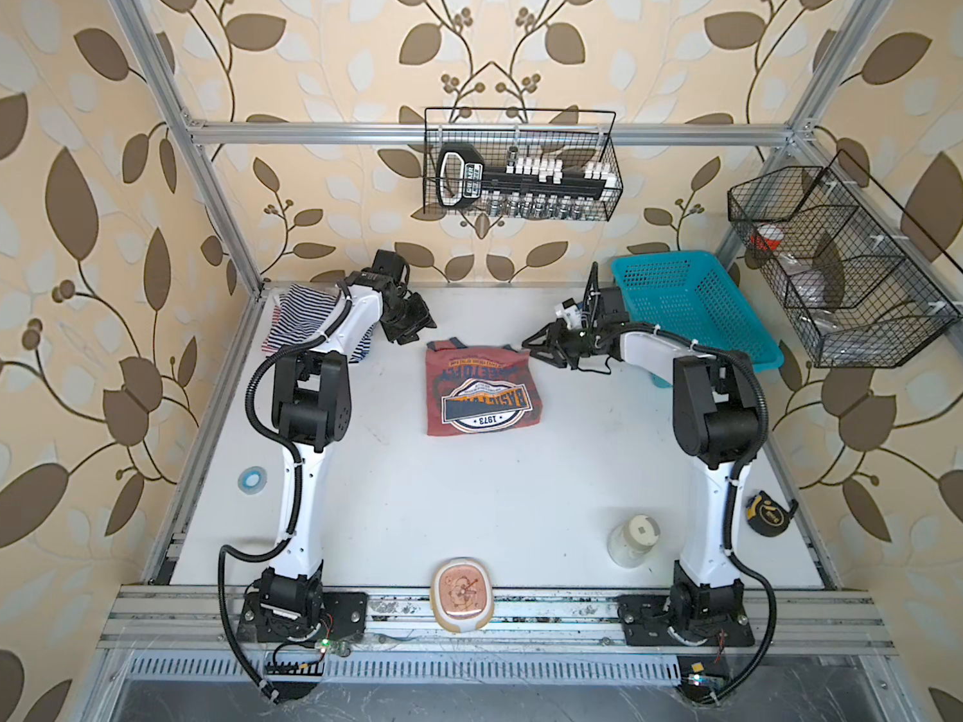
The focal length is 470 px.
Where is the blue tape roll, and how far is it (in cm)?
(254, 479), 90.3 cm
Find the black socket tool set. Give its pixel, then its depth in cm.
(526, 187), 84.5 cm
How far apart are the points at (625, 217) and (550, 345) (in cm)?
39.4
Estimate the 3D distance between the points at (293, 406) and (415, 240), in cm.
62.7
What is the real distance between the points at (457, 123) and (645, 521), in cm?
79.4
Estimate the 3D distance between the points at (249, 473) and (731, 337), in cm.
107.1
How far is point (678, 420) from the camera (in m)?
0.62
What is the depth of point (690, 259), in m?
1.17
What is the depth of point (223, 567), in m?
0.77
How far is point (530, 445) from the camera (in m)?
0.95
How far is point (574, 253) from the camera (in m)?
1.19
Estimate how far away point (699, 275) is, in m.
1.16
